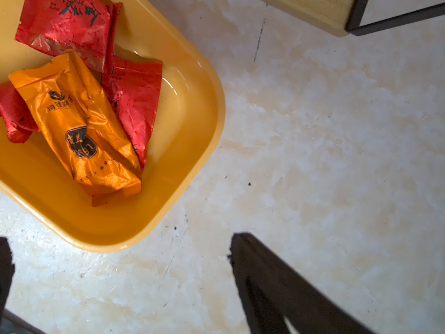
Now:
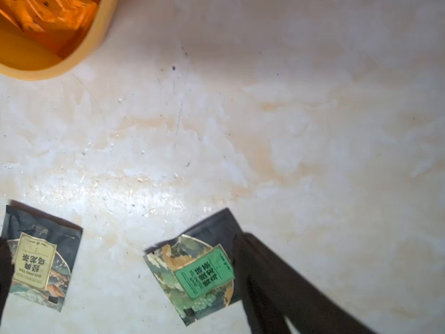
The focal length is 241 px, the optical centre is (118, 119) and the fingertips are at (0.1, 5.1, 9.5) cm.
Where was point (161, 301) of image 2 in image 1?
out of view
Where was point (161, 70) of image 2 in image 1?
[165, 226]
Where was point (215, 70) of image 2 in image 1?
[204, 238]
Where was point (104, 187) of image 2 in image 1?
[90, 310]
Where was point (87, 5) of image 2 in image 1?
[132, 179]
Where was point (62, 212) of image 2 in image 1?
[42, 324]
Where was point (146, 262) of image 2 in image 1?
out of view
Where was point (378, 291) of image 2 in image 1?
out of view
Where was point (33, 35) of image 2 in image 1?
[81, 184]
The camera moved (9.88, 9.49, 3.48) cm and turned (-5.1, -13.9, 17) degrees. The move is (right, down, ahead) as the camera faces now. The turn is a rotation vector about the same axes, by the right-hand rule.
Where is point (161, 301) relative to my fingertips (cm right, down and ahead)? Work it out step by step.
In image 1: out of view, so can't triangulate
Estimated depth ≈ 23.2 cm
Right of the camera ≈ 4.2 cm
Down from the camera ≈ 16.4 cm
Offset = (right, down, depth) - fingertips = (4.2, 16.4, 23.2) - (0.1, 5.1, 9.5) = (4.1, 11.3, 13.7) cm
Between the fingers? no
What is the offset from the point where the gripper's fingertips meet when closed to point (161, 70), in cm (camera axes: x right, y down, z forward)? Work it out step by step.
In image 1: (165, 226)
Lens distortion: small, but non-square pixels can throw off triangulation
Estimated depth ≈ 20.5 cm
Right of the camera ≈ 3.6 cm
Down from the camera ≈ -3.9 cm
Offset = (right, down, depth) - fingertips = (3.6, -3.9, 20.5) - (0.1, 5.1, 9.5) = (3.5, -9.0, 11.0) cm
Between the fingers? no
